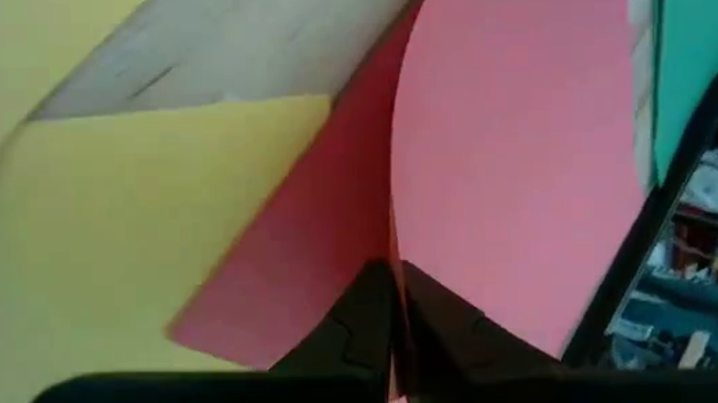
Depth to the spot at 115,89, please. In mm, please. Format: JSON
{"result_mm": 78}
Depth to the spot at 161,252, please. In mm, please. Format: JSON
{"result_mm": 92}
Depth to the spot at 312,192, please. In mm, please. Format: JSON
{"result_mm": 116}
Depth to the spot at 557,78, please. In mm, please. Format: JSON
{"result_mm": 205}
